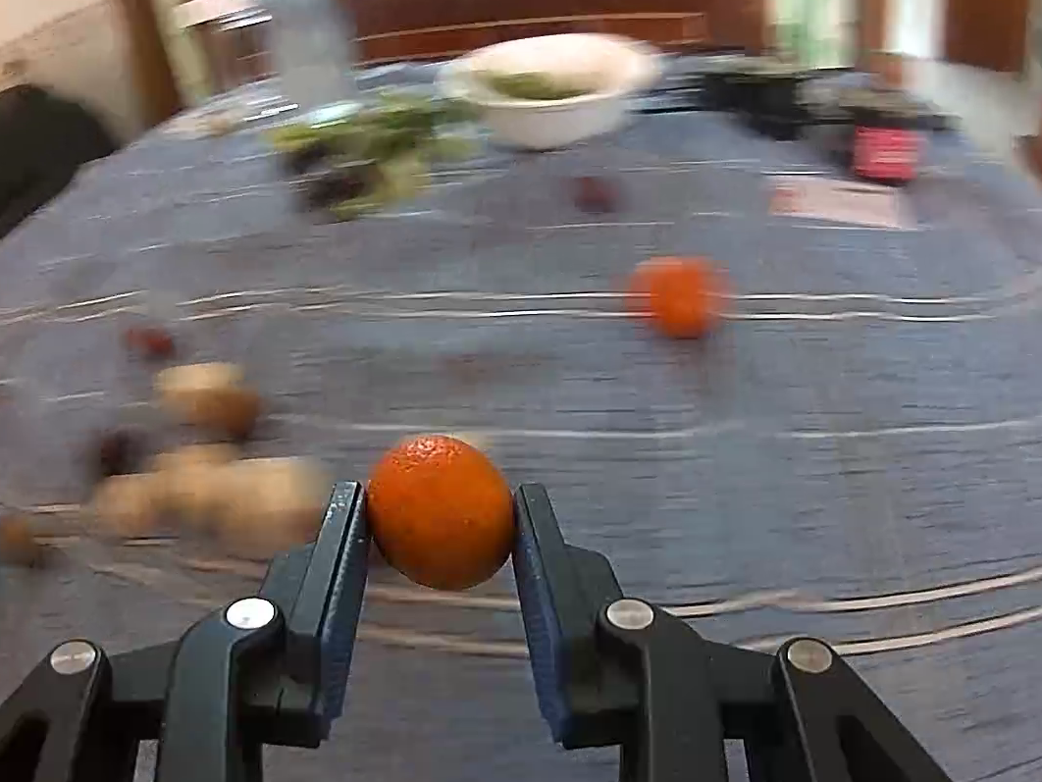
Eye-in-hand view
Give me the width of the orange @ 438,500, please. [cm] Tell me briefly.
About 2.8 centimeters across.
